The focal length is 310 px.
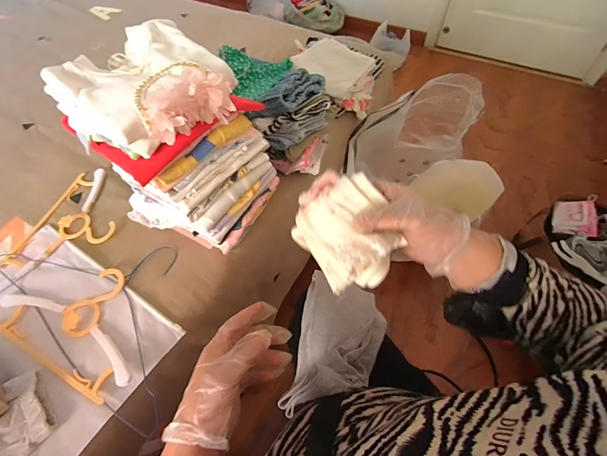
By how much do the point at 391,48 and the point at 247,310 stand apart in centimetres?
176.6

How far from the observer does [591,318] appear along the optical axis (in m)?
0.331

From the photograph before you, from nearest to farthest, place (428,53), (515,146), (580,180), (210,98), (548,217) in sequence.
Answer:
1. (210,98)
2. (548,217)
3. (580,180)
4. (515,146)
5. (428,53)

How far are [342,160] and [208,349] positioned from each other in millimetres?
566

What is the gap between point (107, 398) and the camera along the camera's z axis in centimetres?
42.1

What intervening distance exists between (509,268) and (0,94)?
3.896 ft

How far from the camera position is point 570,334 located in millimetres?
334

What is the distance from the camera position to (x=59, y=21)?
1.030 metres

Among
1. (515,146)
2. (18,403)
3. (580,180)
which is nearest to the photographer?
(18,403)

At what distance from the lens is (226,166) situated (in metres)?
0.455

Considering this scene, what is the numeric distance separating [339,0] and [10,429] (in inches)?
111.82

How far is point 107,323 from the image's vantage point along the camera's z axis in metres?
0.471

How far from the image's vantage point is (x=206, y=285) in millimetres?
518

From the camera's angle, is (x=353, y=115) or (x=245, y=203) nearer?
(x=245, y=203)

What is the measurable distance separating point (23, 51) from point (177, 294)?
3.268 feet

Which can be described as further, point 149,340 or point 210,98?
point 149,340

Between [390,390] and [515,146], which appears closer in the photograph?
[390,390]

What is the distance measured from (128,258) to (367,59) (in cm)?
70.4

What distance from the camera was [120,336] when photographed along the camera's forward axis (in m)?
0.462

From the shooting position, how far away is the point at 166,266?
0.525 meters

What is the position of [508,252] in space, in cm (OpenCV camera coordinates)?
(22.7, 2.8, 34.0)

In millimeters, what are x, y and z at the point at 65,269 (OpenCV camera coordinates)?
(-400, 69, 515)

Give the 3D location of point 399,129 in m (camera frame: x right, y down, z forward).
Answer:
(0.292, -0.301, 0.939)
